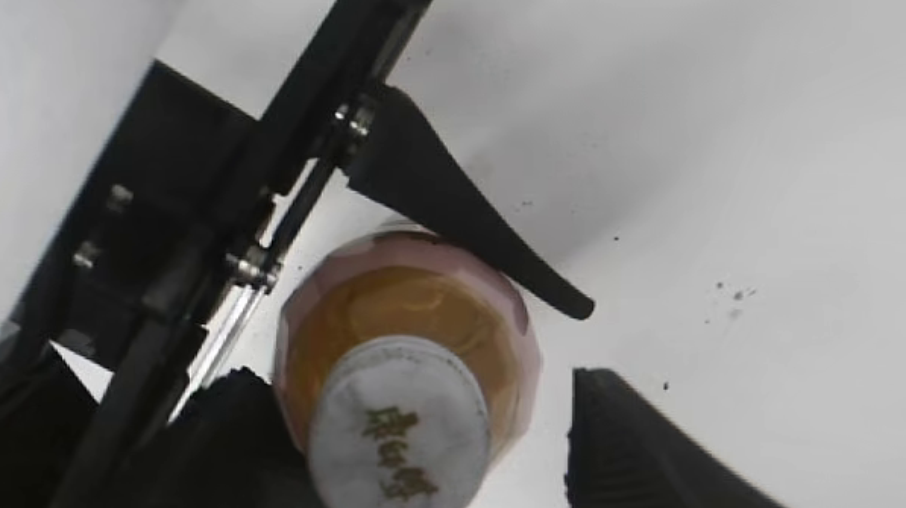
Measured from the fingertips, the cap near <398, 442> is 1.5 centimeters away.
